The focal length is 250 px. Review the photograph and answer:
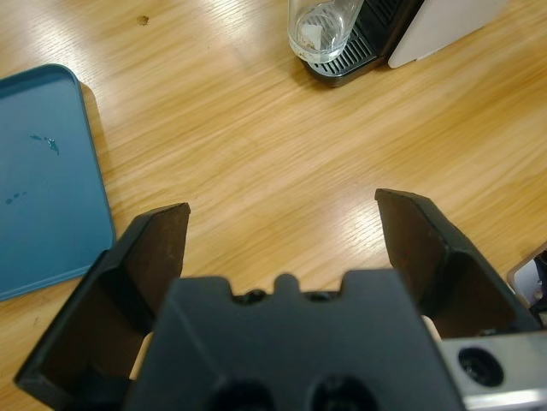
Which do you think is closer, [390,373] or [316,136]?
[390,373]

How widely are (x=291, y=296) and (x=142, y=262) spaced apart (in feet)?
0.189

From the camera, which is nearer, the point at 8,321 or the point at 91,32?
the point at 8,321

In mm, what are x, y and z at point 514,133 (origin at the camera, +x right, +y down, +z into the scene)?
(294, -110, 309)

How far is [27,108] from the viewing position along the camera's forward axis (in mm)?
274

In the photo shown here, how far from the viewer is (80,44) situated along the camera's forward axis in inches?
11.44

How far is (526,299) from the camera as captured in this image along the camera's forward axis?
0.272 meters

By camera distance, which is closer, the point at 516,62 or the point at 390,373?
the point at 390,373

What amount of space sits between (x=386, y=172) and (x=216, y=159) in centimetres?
19.4

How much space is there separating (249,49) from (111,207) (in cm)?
24.0

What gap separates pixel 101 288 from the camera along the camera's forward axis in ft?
0.234

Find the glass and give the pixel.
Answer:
[324,30]

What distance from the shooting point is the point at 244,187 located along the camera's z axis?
280 mm

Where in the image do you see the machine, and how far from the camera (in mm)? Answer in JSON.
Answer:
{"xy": [444, 26], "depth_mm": 268}

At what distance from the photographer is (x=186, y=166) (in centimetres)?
27.9

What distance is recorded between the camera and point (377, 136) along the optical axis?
11.71 inches

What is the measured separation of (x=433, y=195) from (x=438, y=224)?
247 millimetres

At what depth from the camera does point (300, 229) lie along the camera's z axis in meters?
0.278

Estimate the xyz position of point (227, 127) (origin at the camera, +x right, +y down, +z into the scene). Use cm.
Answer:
(-5.8, -10.7, 28.8)
